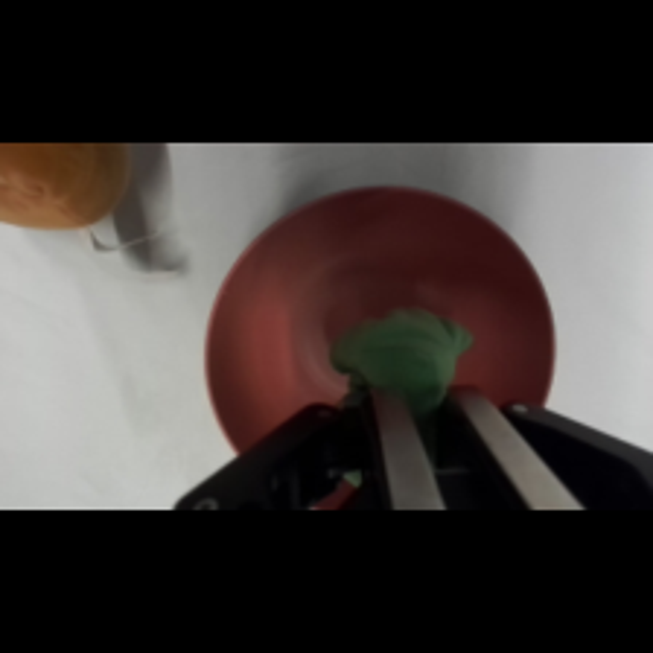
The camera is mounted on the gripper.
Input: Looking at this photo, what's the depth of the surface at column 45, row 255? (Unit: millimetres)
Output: 219
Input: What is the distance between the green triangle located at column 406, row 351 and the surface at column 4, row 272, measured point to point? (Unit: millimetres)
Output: 254
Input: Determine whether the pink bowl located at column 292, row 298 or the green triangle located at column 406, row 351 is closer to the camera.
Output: green triangle
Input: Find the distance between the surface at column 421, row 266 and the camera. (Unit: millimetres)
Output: 207
